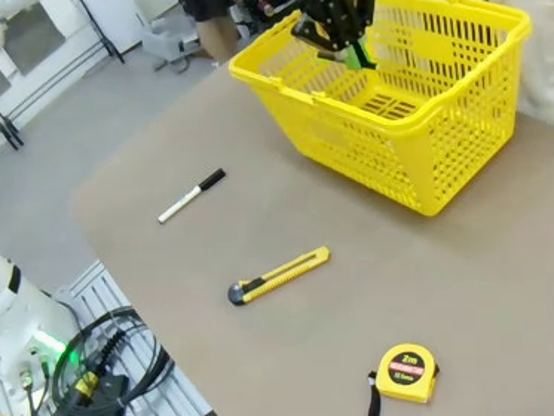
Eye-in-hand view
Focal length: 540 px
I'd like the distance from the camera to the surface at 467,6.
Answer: Estimated at 63.8 cm.
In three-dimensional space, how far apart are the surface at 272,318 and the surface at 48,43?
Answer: Roughly 439.9 cm in a straight line.
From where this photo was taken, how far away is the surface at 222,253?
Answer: I'd say 78.1 cm.
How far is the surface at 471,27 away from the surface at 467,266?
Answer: Approximately 31.9 cm.
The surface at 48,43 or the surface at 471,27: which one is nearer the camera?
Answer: The surface at 471,27 is closer to the camera.
